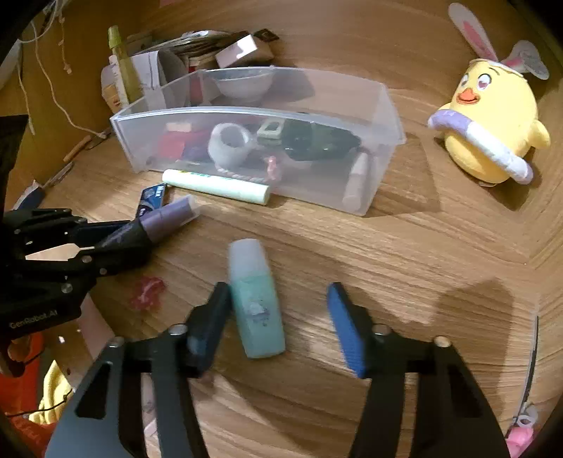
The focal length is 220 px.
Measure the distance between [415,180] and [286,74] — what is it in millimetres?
195

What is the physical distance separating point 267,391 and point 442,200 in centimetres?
22.4

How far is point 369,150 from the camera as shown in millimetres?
114

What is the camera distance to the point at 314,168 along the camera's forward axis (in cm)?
14.1

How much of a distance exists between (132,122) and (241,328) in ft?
0.646

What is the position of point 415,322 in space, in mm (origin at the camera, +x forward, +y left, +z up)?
(109, -87, -56)

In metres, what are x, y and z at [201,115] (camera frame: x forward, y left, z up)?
(0.129, 0.053, 0.083)

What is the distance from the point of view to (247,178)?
0.171 m

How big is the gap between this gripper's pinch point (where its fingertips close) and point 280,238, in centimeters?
4.1

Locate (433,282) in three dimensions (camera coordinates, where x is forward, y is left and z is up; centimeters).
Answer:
(12.4, -11.2, -3.5)

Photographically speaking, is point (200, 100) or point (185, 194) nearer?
point (185, 194)

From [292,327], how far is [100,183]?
286mm

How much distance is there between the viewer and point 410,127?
27.3 cm

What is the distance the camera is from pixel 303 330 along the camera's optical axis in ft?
0.372

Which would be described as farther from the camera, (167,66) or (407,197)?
(167,66)

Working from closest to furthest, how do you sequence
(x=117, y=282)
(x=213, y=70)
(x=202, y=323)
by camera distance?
1. (x=202, y=323)
2. (x=117, y=282)
3. (x=213, y=70)

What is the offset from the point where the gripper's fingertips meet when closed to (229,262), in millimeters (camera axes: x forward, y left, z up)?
(-1, 30, 19)

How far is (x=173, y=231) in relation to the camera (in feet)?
0.501

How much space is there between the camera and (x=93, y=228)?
4.63 inches

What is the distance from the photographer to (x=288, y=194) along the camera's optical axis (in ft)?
0.559

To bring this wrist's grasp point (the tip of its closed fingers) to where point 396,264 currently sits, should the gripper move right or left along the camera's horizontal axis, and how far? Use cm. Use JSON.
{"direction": "right", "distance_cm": 8.2}

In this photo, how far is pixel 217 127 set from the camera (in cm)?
13.6

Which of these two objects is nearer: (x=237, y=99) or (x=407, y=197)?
(x=407, y=197)

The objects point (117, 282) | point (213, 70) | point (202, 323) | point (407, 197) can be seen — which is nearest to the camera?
point (202, 323)

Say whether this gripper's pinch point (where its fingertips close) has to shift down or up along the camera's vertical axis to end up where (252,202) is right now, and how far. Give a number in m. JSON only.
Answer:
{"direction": "up", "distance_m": 0.061}

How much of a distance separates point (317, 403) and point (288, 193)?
0.483ft

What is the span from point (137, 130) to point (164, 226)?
10.6 centimetres
